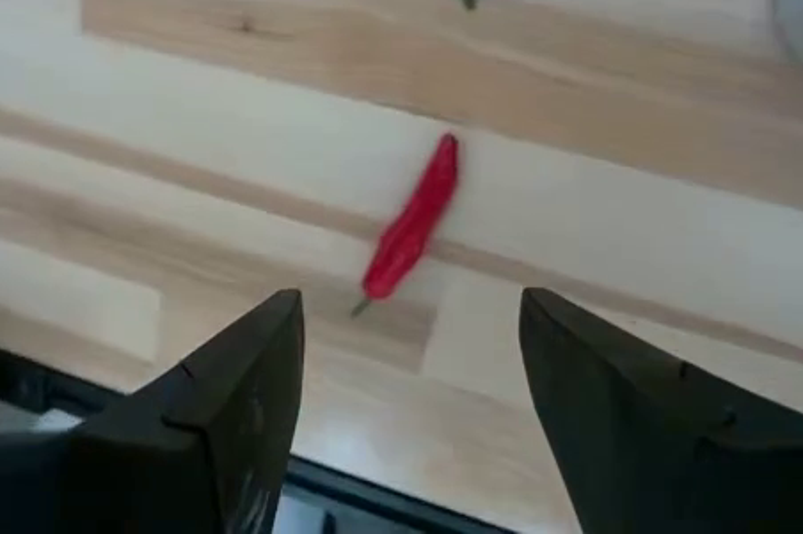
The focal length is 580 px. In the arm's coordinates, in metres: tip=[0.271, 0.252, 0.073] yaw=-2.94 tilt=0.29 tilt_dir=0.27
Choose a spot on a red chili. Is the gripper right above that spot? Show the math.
Red chili: pixel (405, 238)
Spot straight below the gripper: (463, 195)
Error right in the picture ≈ -0.015 m
Error up in the picture ≈ -0.012 m
Picture right, in the arm's axes = (cos(yaw), sin(yaw)) = (cos(-2.94), sin(-2.94)) = (-0.980, -0.200)
Picture up, in the arm's axes = (-sin(yaw), cos(yaw)) = (0.200, -0.980)
Move = error right * picture right + error up * picture up = -0.015 * (-0.980, -0.200) + (-0.012) * (0.200, -0.980) = (0.012, 0.015) m
Goal = tip + move = (0.271, 0.252) + (0.012, 0.015) = (0.283, 0.267) m
Distance to move = sqrt(0.012^2 + 0.015^2) = 0.019 m
Lined up (within 0.02 m)? 0.019 < 0.02, so yes
